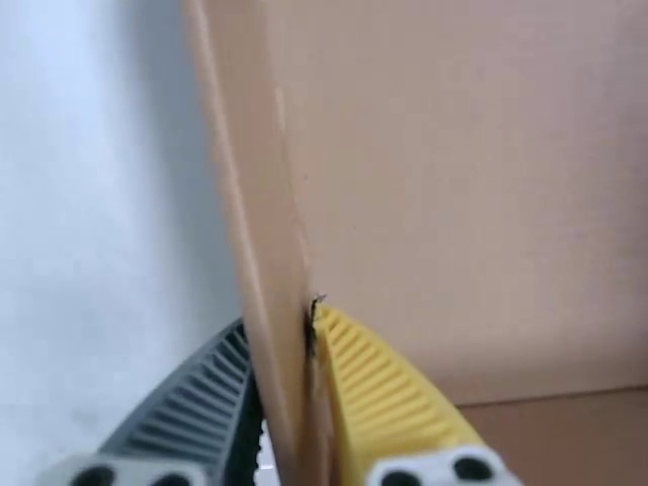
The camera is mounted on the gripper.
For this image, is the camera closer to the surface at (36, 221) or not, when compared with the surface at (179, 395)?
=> No.
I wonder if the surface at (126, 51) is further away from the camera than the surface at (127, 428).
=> Yes.
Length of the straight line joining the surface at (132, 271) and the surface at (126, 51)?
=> Around 2.3 in.
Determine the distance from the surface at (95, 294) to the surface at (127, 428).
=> Around 2.3 in.
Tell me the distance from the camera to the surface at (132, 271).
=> Around 5.2 in.
